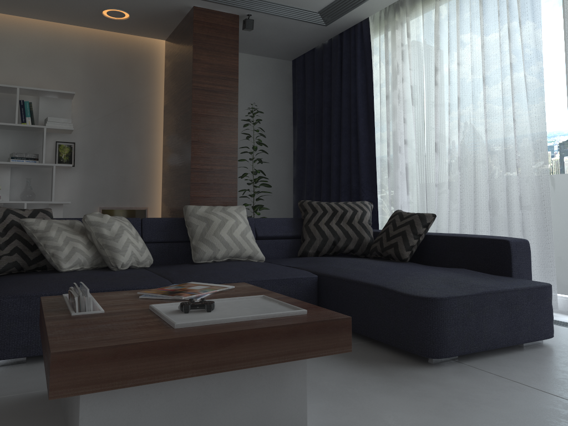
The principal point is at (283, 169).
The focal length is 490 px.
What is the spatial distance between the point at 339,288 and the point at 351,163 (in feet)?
8.14

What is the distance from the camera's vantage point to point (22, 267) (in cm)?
267

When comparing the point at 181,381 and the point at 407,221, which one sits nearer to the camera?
the point at 181,381

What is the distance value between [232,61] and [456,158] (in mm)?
2232

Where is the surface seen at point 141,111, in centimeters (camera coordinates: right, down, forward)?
(-157, -64, 540)

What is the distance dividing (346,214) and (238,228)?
2.88 ft

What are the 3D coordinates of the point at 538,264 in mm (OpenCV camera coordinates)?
(1681, 627, 3232)

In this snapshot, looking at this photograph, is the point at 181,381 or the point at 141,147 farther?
the point at 141,147

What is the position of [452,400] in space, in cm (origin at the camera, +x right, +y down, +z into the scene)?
(58, 80, 169)

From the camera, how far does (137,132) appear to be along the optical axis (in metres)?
5.36

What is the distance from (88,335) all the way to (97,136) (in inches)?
169

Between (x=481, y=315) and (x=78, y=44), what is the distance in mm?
4681

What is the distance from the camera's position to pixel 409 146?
434 centimetres

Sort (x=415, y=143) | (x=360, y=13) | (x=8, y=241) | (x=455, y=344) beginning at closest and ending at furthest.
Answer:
(x=455, y=344)
(x=8, y=241)
(x=415, y=143)
(x=360, y=13)

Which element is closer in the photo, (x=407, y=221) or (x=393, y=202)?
(x=407, y=221)

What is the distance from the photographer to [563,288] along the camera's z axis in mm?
3182

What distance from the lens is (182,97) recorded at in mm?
4737

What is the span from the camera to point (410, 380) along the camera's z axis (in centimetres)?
189

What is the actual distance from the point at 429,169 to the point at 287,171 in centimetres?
226

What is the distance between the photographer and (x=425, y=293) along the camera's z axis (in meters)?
2.16

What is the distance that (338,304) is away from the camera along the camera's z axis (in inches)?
104

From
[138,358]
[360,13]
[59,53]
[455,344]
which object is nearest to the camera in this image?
[138,358]

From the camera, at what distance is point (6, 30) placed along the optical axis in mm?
4841
